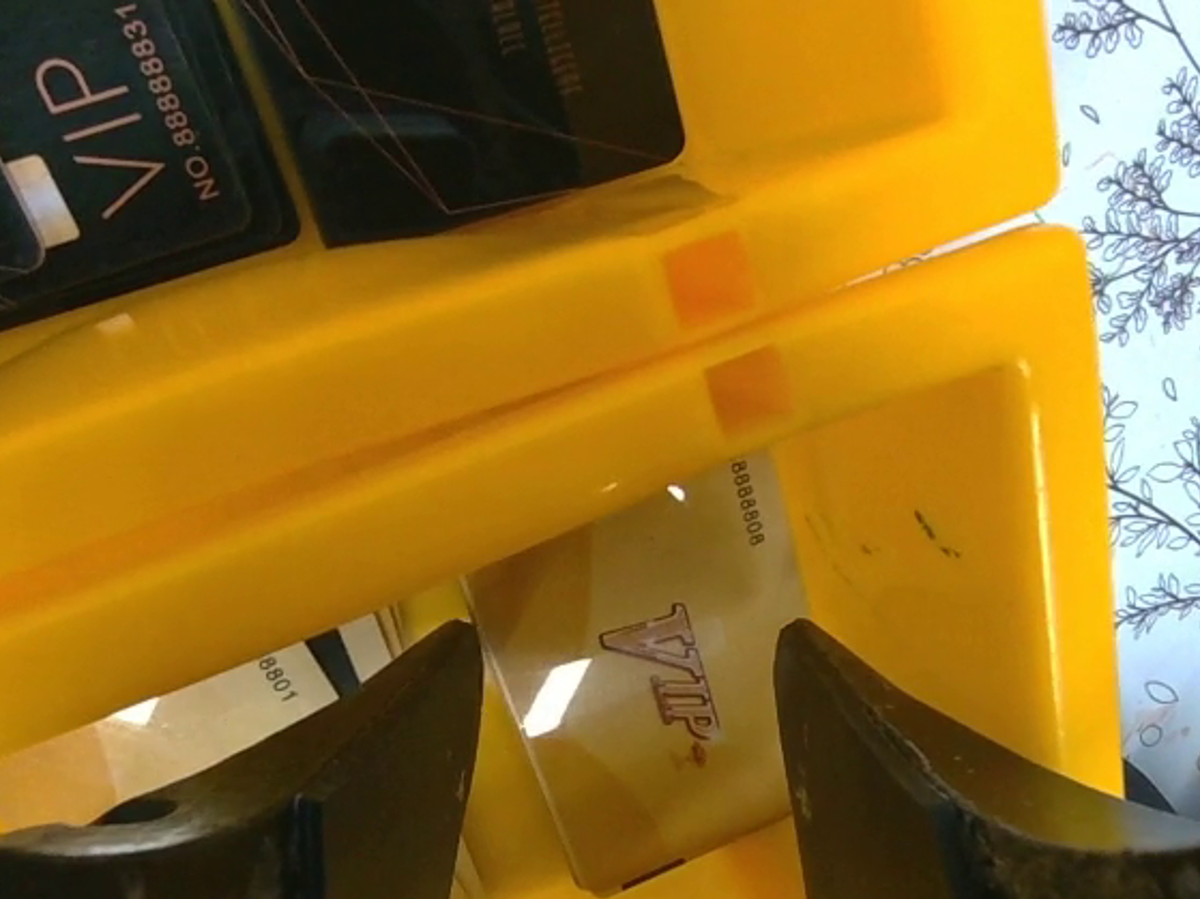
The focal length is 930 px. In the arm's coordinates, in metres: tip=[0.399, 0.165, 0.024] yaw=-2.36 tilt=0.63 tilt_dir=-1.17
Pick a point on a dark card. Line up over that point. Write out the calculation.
Dark card: at (466, 106)
Going straight down, the gripper lands at: (616, 624)
Gap right in the image ≈ -0.020 m
Gap up in the image ≈ 0.079 m
Image right, in the arm's axes = (cos(yaw), sin(yaw)) = (cos(-2.36), sin(-2.36)) = (-0.710, -0.704)
Image up, in the arm's axes = (-sin(yaw), cos(yaw)) = (0.704, -0.710)
Move = gap right × image right + gap up × image up = -0.020 × (-0.710, -0.704) + 0.079 × (0.704, -0.710) = (0.070, -0.042) m
Target = tip + move = (0.399, 0.165) + (0.070, -0.042) = (0.469, 0.123) m
Length of the move = √(0.070² + (-0.042)²) = 0.082 m
Lined up already (within 0.02 m)? 0.082 ≥ 0.02, so no
